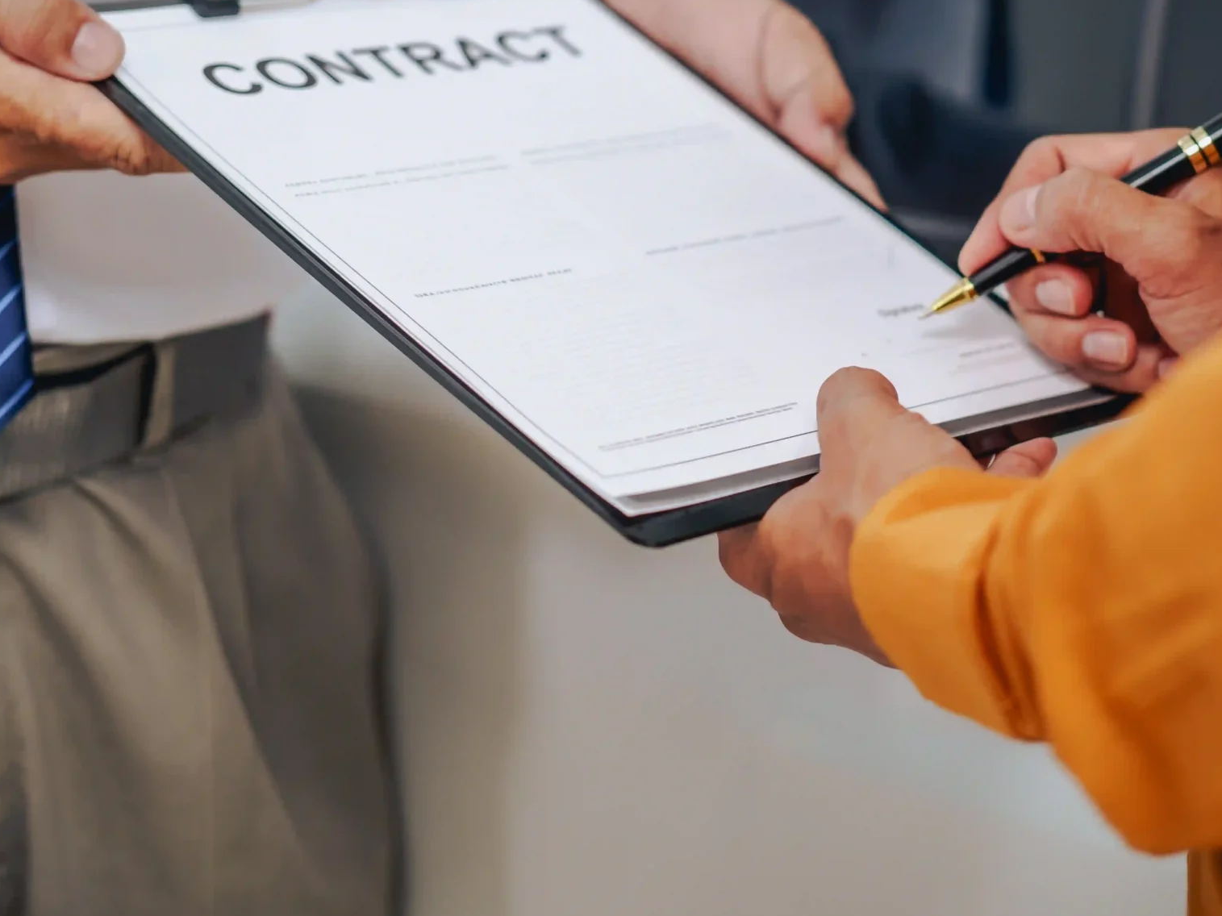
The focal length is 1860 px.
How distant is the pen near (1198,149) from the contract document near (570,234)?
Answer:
Straight line: 18.8 cm.
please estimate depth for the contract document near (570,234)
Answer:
Roughly 54.8 cm.
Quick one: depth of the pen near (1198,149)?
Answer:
The depth is 55.4 cm.
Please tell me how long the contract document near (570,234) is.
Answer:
around 31.4 cm
